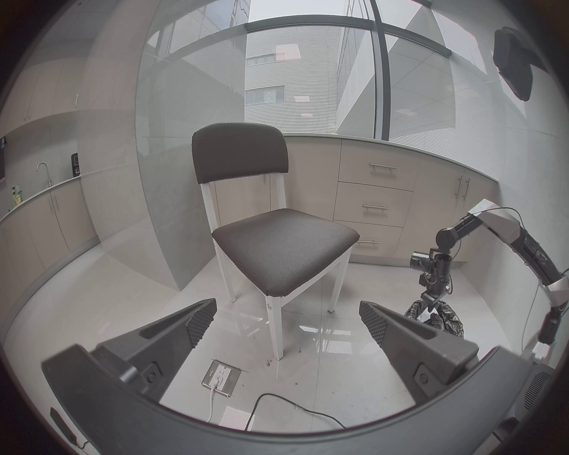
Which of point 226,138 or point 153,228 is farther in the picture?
point 153,228

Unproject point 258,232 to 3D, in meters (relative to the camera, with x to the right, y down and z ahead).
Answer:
(-0.081, 0.014, 0.474)

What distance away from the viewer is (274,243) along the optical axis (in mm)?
414

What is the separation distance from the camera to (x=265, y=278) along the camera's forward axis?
30.1 centimetres

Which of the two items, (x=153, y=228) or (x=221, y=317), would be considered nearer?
(x=153, y=228)

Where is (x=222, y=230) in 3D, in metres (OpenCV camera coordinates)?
(-0.210, 0.008, 0.498)

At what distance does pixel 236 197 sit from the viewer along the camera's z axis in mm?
937

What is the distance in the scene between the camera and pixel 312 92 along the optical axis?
100.7 centimetres

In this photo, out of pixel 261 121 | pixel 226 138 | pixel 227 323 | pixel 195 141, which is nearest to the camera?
pixel 195 141

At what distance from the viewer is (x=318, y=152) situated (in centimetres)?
73.7

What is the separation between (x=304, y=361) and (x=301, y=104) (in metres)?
1.67

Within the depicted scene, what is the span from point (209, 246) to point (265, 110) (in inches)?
48.50

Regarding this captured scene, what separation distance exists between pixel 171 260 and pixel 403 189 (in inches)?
51.31

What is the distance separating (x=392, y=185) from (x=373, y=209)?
16.7 cm

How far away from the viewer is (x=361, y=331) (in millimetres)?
574

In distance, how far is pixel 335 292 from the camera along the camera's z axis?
624mm

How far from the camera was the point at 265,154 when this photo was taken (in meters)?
0.57

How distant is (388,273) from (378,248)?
0.21 metres

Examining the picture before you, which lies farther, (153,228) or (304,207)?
(304,207)

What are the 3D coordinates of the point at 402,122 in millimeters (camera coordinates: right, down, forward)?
(951, -858, 898)

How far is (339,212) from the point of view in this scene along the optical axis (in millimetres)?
853

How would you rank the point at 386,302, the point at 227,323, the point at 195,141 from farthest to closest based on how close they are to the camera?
the point at 386,302
the point at 227,323
the point at 195,141

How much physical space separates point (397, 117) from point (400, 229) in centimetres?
92.4
